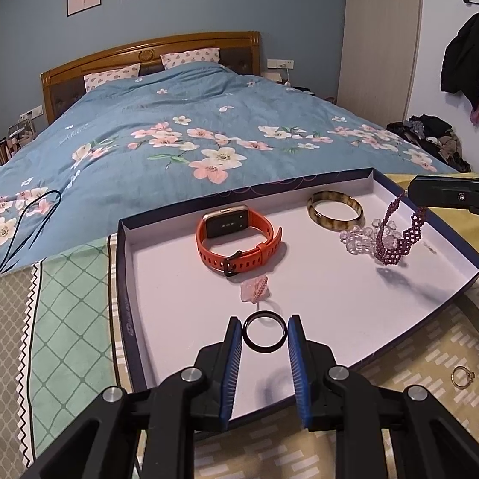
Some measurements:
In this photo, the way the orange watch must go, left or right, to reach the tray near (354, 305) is right.
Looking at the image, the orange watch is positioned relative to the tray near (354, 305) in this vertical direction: up.
